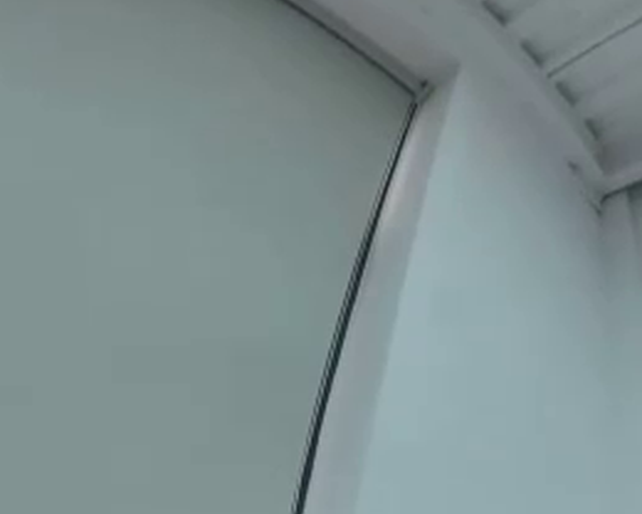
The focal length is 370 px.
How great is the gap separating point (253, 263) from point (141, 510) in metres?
0.540

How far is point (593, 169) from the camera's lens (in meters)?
1.449

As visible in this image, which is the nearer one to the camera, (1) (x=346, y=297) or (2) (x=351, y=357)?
(2) (x=351, y=357)

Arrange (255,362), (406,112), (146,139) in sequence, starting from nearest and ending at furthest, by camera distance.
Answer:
(255,362) → (146,139) → (406,112)

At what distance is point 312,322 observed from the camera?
87.8 cm

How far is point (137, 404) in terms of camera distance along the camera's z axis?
0.667 metres

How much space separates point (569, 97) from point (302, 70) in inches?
46.19

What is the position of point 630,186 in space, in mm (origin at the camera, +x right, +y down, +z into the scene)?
(1458, -455, 1458)

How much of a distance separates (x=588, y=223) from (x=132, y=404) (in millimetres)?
1725

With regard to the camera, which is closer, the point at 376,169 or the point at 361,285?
the point at 361,285

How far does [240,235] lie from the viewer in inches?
35.12

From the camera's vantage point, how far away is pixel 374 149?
1188 mm

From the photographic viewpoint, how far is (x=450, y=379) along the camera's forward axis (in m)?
0.734

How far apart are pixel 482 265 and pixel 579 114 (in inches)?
46.35

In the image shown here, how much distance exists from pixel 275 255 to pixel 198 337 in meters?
0.254

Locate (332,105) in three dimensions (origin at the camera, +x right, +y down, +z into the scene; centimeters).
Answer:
(1.7, -46.0, 117.7)

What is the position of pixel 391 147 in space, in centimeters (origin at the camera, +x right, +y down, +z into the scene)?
(21.1, -36.0, 122.8)

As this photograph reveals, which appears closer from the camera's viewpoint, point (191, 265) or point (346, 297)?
point (191, 265)

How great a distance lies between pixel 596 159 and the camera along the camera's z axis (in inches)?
56.96

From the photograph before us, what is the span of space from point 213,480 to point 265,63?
107.2 cm

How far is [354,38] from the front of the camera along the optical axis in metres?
1.325

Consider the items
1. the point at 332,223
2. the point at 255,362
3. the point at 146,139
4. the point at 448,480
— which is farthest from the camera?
the point at 332,223

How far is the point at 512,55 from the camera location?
1.301 metres
